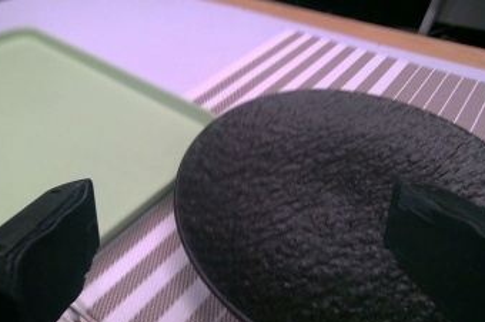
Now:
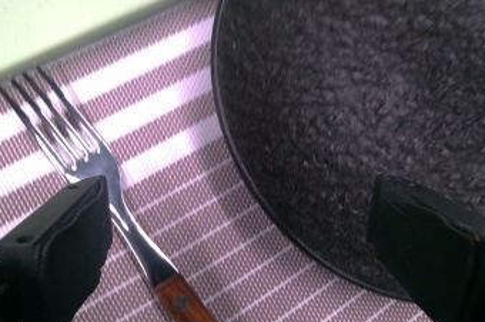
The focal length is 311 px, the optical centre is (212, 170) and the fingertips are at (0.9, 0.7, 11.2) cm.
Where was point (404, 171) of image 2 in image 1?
[378, 259]
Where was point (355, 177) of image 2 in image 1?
[337, 280]
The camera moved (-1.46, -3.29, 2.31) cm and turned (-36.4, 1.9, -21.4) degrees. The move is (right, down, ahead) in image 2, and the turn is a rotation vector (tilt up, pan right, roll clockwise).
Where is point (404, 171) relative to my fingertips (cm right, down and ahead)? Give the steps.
Same point in image 1: (378, 259)
Lens distortion: small
Corrected for the turn = (378, 259) rotated by (36.4, -1.9, 21.4) degrees = (355, 112)
Disparity in y = 112 - 171 = -59 px
Pixels from centre = 112 - 170 = -58 px
Depth = (focal length · move down - pixels from centre · move ahead) / disparity = (311 · (-3.29) - (-58) · 2.31) / (-59) = (-1023.19 - (-133.98)) / (-59) = -889.21 / (-59) = 15.1 cm
Right of the camera = (x - centre x) · depth / focal length = (404 - 212) · 15.1 / 311 = 9.3 cm
Down from the camera = (y - centre y) · depth / focal length = (171 - 170) · 15.1 / 311 = 0.0 cm
From the fingertips = (right, down, depth) - fingertips = (9.3, 0.0, 15.1) - (0.9, 0.7, 11.2) = (8.4, -0.7, 3.9) cm
If I closed now, would that point be between the fingertips? no
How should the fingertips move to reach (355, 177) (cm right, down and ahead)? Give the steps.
Same point in image 1: (337, 280)
Lens distortion: small
Corrected for the turn = (337, 280) rotated by (36.4, -1.9, 21.4) degrees = (309, 115)
Disparity in y = 115 - 177 = -62 px
Pixels from centre = 115 - 170 = -55 px
Depth = (focal length · move down - pixels from centre · move ahead) / disparity = (311 · (-3.29) - (-55) · 2.31) / (-62) = (-1023.19 - (-127.05)) / (-62) = -896.14 / (-62) = 14.5 cm
Right of the camera = (x - centre x) · depth / focal length = (355 - 212) · 14.5 / 311 = 6.7 cm
Down from the camera = (y - centre y) · depth / focal length = (177 - 170) · 14.5 / 311 = 0.3 cm
From the fingertips = (right, down, depth) - fingertips = (6.7, 0.3, 14.5) - (0.9, 0.7, 11.2) = (5.8, -0.4, 3.3) cm
If I closed now, would that point be between the fingertips? no
